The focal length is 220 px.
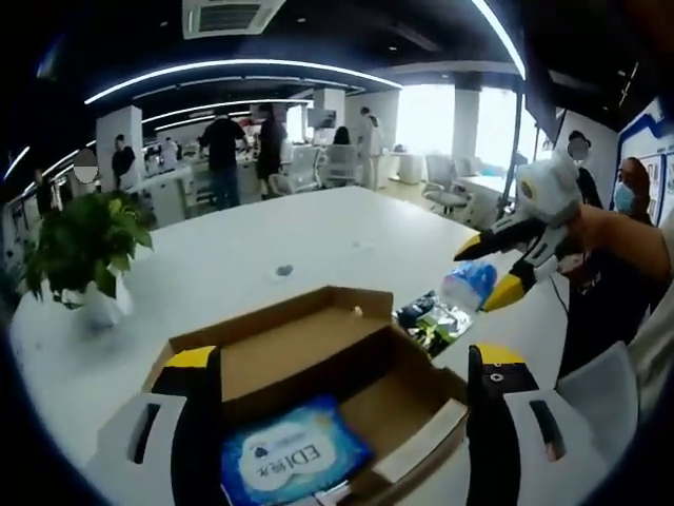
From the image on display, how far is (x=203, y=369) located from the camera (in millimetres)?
68

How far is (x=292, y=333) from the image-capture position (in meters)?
0.31

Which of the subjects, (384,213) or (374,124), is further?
(374,124)

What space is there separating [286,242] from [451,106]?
5.07 m

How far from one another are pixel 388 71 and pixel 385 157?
86.94 inches

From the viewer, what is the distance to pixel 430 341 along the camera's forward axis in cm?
33.4

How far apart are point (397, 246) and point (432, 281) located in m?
0.18

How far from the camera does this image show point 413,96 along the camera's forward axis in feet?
14.05

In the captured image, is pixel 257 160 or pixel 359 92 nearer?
pixel 257 160

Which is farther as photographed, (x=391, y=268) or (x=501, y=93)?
(x=501, y=93)

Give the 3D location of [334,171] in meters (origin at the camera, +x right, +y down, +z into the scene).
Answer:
(-0.154, -1.124, 2.999)

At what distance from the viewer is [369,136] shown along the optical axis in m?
3.26

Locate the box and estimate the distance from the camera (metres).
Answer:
(411, 396), 0.247 metres

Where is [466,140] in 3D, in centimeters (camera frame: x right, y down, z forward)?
(255.4, -233.4, 378.7)

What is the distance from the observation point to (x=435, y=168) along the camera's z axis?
2.56 m

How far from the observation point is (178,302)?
37.7cm

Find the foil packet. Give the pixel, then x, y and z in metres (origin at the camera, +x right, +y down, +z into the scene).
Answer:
(427, 316), at (0.153, 0.123, 0.385)

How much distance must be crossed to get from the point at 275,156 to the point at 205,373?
2.80 m

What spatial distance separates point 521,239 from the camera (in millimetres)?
221
